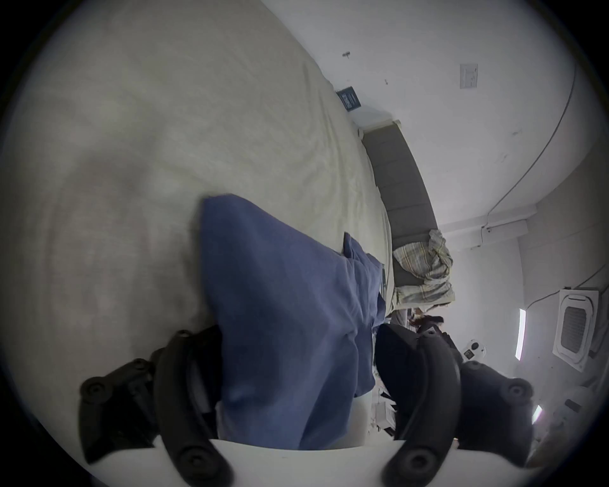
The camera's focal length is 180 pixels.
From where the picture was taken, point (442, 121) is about 0.925 meters away.
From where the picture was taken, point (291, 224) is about 0.167 meters away.
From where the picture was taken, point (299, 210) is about 0.184 meters away.
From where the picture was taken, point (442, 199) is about 2.297 meters away.
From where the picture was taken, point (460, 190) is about 1.960 meters away.
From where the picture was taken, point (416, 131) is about 1.091 meters away.
